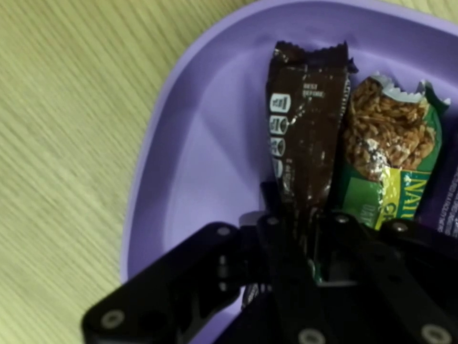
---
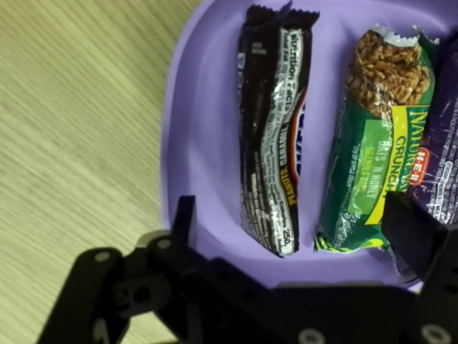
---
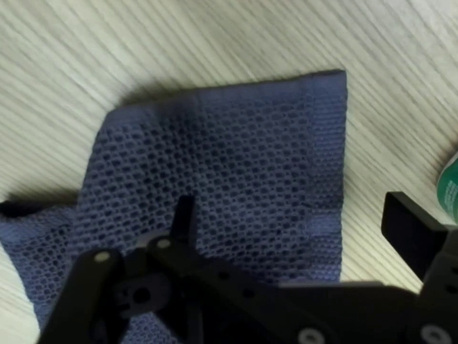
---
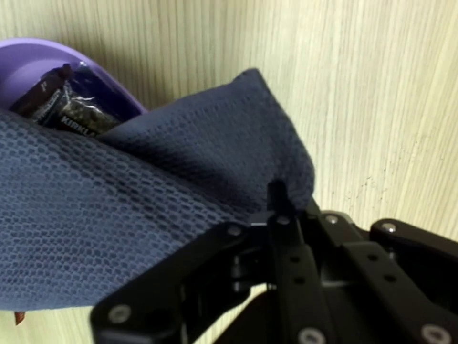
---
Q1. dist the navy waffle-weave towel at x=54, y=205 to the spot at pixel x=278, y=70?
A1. The Euclidean distance from the navy waffle-weave towel at x=54, y=205 to the spot at pixel x=278, y=70 measures 7.0 in.

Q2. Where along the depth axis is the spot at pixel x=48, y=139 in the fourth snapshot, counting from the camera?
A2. The depth of the spot at pixel x=48, y=139 in the fourth snapshot is 6.7 in.

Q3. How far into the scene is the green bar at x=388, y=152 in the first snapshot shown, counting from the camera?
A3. From where the picture was taken, the green bar at x=388, y=152 in the first snapshot shown is about 5.5 in away.

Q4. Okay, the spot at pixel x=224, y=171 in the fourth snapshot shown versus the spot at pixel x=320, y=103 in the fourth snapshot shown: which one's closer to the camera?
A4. Between the spot at pixel x=224, y=171 in the fourth snapshot shown and the spot at pixel x=320, y=103 in the fourth snapshot shown, the one closer to the camera is the spot at pixel x=224, y=171 in the fourth snapshot shown.

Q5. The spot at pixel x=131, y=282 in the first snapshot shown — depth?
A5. From the look of it, the spot at pixel x=131, y=282 in the first snapshot shown is 3.7 in from the camera.

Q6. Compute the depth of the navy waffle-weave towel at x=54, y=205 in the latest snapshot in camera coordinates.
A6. The range from the camera to the navy waffle-weave towel at x=54, y=205 in the latest snapshot is 6.9 in.

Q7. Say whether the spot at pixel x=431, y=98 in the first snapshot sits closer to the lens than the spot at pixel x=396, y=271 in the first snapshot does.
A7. no

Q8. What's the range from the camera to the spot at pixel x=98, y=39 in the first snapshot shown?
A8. In camera coordinates, the spot at pixel x=98, y=39 in the first snapshot shown has a depth of 5.9 in.

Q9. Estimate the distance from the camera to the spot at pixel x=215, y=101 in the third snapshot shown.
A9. From the look of it, the spot at pixel x=215, y=101 in the third snapshot shown is 6.7 in from the camera.

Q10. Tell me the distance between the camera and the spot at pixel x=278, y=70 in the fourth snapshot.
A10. The camera is separated from the spot at pixel x=278, y=70 in the fourth snapshot by 10.2 in.

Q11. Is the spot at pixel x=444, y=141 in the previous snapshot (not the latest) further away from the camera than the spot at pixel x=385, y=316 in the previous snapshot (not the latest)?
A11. yes

